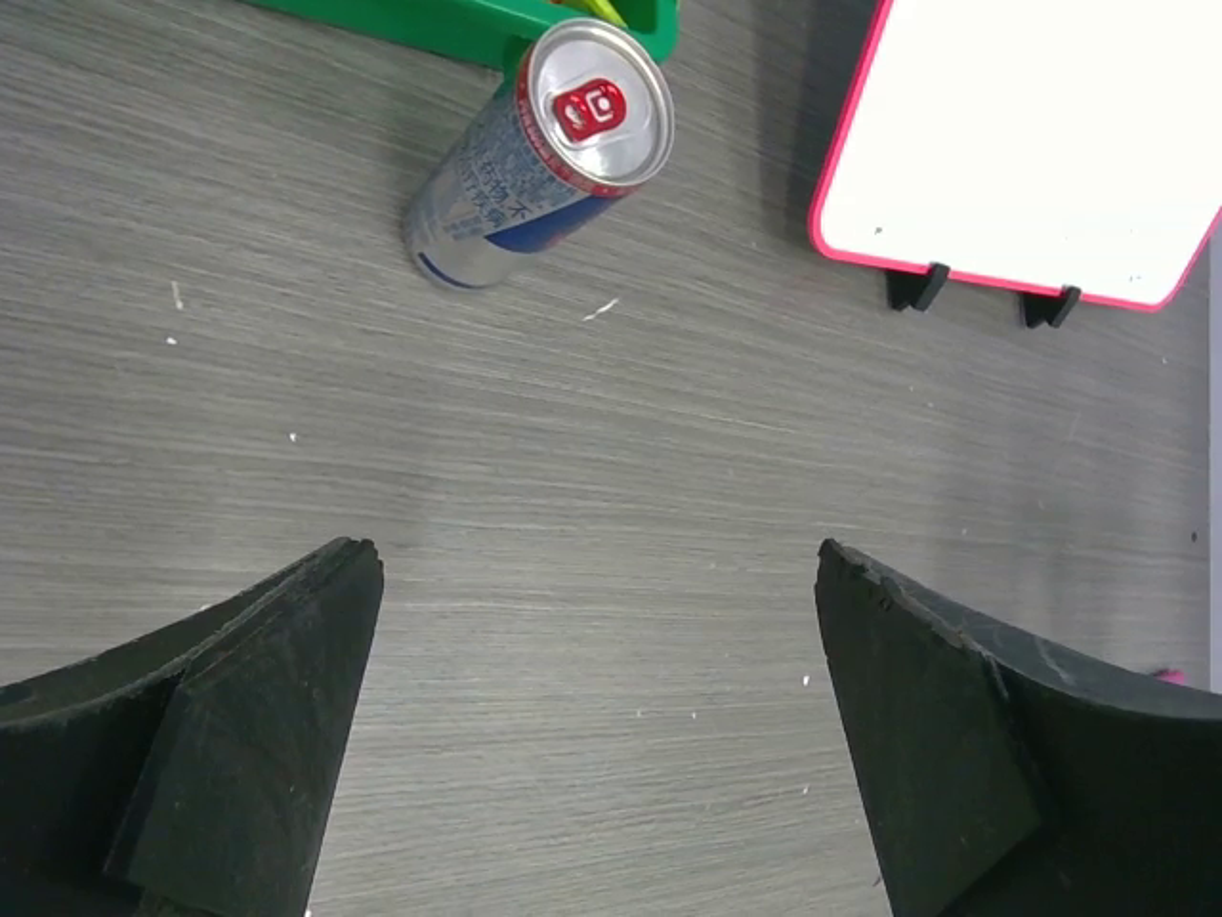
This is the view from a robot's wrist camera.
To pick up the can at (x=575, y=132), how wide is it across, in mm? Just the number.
49

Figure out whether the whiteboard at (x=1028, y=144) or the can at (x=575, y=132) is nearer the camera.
can

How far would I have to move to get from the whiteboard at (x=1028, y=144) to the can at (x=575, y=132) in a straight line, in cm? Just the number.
36.6

